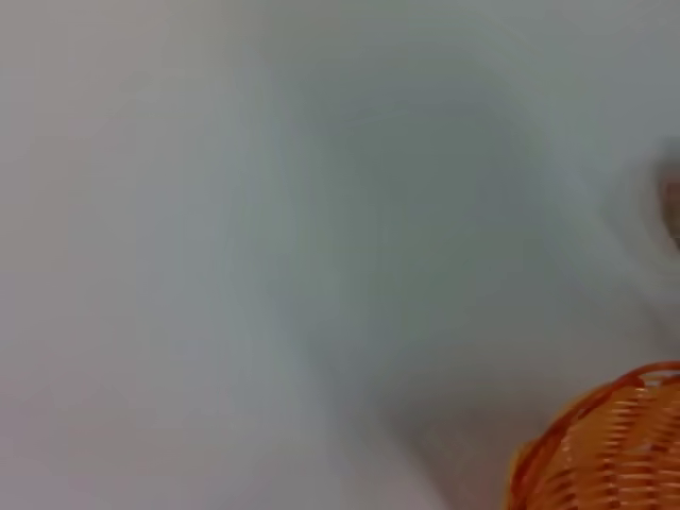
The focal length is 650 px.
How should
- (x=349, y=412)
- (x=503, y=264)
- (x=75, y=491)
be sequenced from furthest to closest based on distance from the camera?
1. (x=503, y=264)
2. (x=349, y=412)
3. (x=75, y=491)

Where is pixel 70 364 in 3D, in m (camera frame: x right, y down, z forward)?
(-0.091, 0.037, 0.228)

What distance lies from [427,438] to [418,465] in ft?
0.036

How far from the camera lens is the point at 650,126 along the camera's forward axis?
0.331m

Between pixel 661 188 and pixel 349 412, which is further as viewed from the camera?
pixel 661 188

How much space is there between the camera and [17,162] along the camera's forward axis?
249 millimetres

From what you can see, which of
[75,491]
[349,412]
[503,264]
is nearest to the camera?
[75,491]

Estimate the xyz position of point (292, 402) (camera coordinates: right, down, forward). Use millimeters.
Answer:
(-15, 54, 241)

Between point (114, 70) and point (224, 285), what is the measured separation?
10.4cm

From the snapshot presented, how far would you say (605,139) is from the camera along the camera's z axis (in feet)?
1.054

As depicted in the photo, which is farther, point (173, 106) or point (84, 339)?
point (173, 106)

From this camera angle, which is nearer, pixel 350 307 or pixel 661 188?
pixel 350 307

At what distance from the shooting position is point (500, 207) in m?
0.293

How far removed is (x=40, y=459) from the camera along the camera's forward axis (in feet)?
0.707

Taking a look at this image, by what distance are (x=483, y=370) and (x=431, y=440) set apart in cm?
3.7

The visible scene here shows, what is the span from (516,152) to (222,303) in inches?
6.15

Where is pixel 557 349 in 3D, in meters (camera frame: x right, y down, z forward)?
(0.095, 0.038, 0.276)

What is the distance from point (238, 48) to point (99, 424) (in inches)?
6.65

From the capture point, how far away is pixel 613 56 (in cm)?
34.2

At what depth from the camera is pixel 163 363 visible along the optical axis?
23.5 centimetres

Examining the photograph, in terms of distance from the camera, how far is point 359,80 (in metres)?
0.299

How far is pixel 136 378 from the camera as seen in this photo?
23.1 cm

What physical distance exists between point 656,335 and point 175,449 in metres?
0.210
